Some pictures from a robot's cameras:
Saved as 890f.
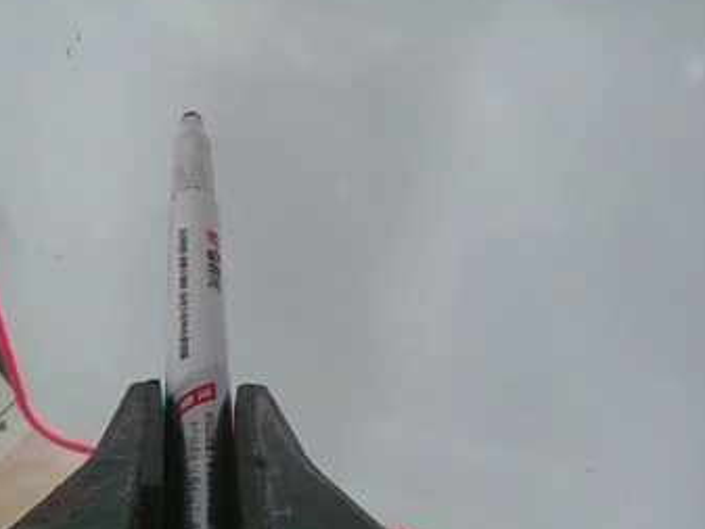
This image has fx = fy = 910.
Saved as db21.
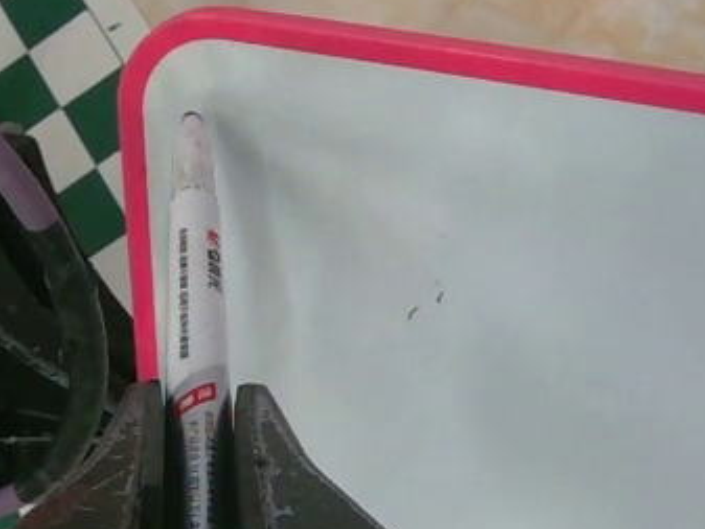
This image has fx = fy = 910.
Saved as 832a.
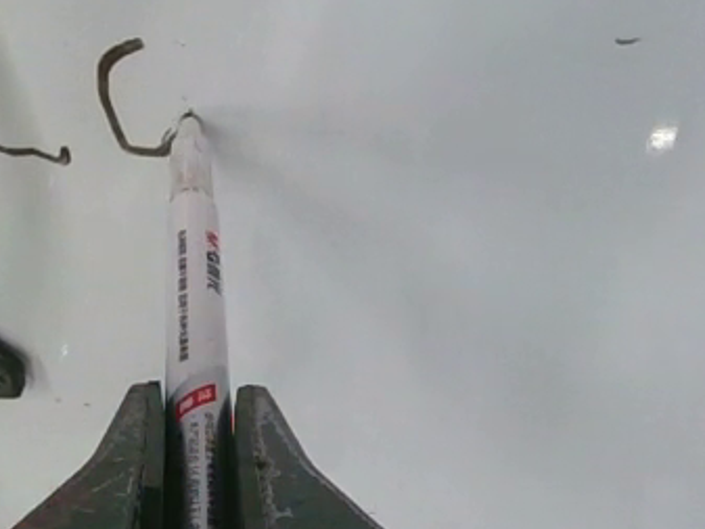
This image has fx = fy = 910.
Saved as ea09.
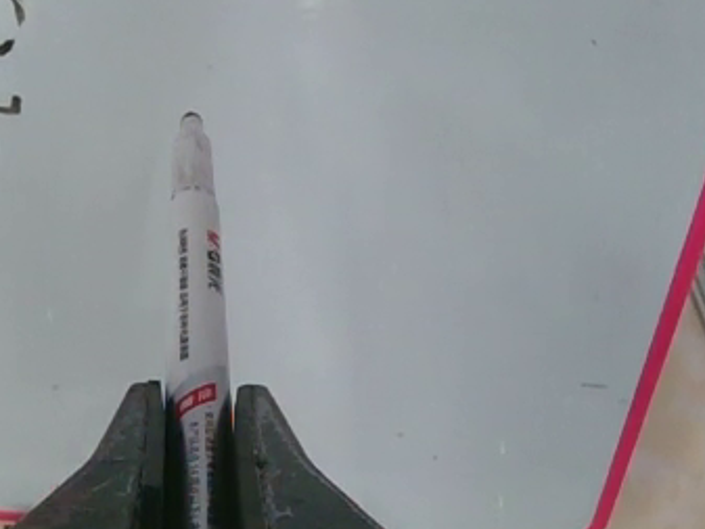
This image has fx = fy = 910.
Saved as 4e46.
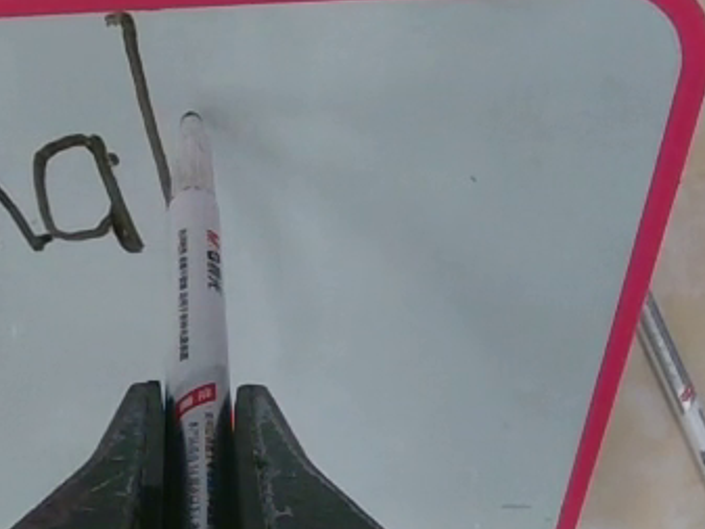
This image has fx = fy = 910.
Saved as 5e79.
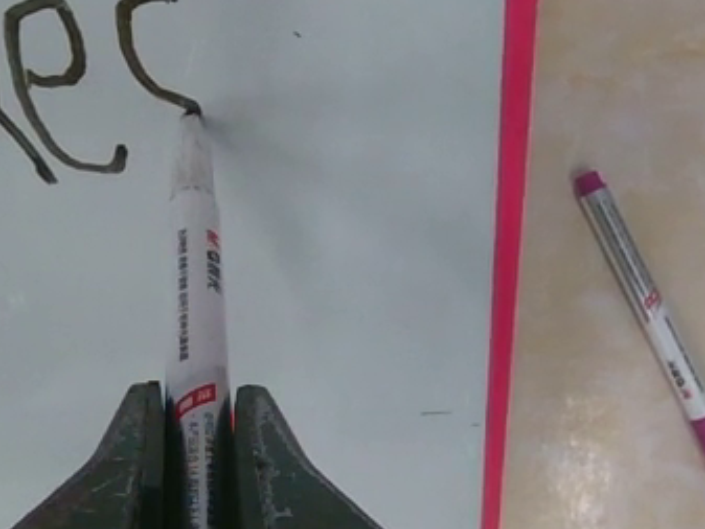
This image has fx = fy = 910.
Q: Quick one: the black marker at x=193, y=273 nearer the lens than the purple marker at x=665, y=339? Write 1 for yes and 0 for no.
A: 1
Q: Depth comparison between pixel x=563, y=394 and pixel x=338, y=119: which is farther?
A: Pixel x=563, y=394
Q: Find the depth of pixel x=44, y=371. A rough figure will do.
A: 253 mm
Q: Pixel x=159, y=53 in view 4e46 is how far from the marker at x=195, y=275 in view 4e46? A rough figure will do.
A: 68 mm
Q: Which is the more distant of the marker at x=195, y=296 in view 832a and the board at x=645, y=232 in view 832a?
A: The board
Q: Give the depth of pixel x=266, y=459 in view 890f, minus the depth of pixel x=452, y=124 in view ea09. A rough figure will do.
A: -174 mm
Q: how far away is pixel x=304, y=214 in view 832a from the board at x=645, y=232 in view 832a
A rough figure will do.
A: 75 mm
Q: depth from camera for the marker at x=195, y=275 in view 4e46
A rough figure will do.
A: 143 mm
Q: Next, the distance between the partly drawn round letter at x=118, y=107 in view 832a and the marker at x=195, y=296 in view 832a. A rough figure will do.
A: 65 mm
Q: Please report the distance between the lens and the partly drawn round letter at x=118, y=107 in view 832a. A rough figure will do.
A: 189 mm
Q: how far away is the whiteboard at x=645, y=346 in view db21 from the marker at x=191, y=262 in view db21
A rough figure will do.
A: 102 mm
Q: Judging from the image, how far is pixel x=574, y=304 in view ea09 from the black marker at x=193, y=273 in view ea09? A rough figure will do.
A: 199 mm
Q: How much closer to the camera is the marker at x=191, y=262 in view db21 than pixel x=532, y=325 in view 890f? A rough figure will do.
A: 159 mm
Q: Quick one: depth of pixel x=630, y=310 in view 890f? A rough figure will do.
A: 298 mm
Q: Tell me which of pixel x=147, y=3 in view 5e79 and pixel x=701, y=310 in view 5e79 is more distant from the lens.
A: Pixel x=701, y=310 in view 5e79
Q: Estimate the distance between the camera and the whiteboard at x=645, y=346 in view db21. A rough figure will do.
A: 200 mm
